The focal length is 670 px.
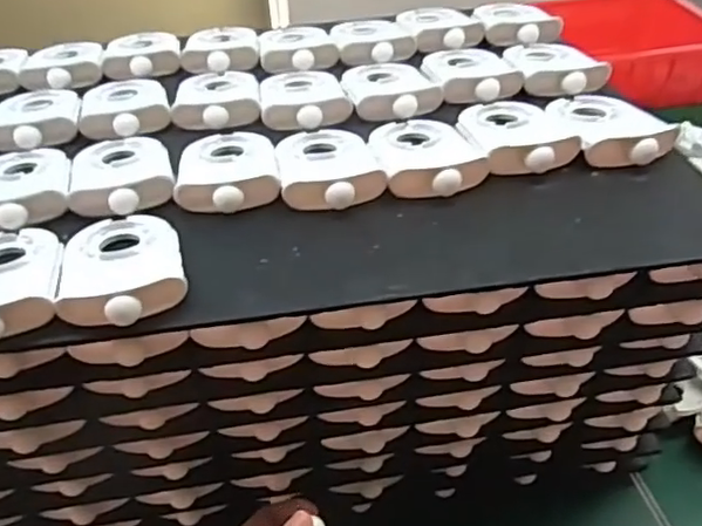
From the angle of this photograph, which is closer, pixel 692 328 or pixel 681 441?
pixel 692 328

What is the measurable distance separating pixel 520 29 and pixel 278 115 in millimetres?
219

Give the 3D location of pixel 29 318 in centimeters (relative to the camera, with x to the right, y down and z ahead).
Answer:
(-14.8, 2.6, 30.2)

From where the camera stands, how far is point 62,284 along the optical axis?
310 mm

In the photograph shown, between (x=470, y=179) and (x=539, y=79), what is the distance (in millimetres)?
135

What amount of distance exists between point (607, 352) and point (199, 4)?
151.7 cm

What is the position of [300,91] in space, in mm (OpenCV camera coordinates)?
(-36, -116, 475)

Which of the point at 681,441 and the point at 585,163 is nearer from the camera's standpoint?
the point at 585,163

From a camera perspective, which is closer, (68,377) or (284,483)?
(68,377)

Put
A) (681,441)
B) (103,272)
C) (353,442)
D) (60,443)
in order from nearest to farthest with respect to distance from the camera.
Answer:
(103,272), (60,443), (353,442), (681,441)

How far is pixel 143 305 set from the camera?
0.996 ft

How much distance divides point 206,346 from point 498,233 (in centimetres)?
16.3

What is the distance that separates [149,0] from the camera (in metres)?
1.640

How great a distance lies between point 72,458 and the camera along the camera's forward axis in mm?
366

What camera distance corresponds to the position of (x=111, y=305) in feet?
0.971

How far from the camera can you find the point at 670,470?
49.4 cm

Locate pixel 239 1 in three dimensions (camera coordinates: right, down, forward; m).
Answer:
(-0.271, -0.619, 1.668)

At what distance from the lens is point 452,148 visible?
1.330 ft

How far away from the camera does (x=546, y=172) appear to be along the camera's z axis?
0.403 m

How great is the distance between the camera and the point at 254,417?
14.38 inches

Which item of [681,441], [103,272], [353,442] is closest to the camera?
[103,272]

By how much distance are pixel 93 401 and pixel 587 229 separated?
27.8 cm

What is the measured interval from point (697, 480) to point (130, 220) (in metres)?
0.438
